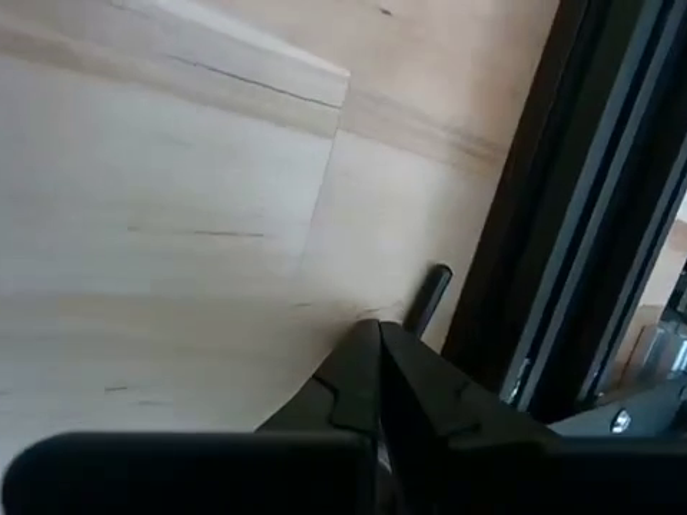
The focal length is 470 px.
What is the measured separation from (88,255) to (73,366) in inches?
0.73

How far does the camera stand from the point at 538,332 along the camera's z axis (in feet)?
0.44

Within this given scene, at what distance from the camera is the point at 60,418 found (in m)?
0.07

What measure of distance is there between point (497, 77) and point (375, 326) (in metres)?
0.06

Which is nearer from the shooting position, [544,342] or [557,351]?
[544,342]

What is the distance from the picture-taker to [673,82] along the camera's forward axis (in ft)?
0.48

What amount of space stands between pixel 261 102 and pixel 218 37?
0.01m

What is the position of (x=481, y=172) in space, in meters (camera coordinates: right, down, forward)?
(0.034, -0.021, 0.116)

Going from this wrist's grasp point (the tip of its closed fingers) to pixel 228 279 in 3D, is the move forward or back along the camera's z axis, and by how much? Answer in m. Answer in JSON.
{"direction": "back", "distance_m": 0.026}

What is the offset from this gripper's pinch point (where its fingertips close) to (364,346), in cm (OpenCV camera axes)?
(-0.5, -0.2, -2.1)

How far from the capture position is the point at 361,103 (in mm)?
88

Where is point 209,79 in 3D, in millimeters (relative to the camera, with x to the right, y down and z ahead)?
(-20, -27, 71)

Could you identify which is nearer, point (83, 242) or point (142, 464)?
point (142, 464)

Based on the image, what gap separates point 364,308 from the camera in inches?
4.19

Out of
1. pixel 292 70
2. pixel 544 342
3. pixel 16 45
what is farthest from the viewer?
pixel 544 342

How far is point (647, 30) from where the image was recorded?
0.384 feet

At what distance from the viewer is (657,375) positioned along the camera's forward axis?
0.738 feet

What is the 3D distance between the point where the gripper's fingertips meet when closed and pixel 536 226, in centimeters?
5.2

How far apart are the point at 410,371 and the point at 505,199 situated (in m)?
0.07

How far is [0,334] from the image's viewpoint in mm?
65

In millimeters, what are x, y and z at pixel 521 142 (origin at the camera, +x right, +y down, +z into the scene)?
(46, -30, 121)

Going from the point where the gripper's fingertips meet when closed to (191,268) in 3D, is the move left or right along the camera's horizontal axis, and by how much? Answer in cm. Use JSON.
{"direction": "left", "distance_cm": 3.4}

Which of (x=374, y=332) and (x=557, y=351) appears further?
(x=557, y=351)

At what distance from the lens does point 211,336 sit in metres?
0.09

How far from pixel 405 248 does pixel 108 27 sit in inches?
2.82

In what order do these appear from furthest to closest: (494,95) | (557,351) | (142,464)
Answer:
(557,351) → (494,95) → (142,464)
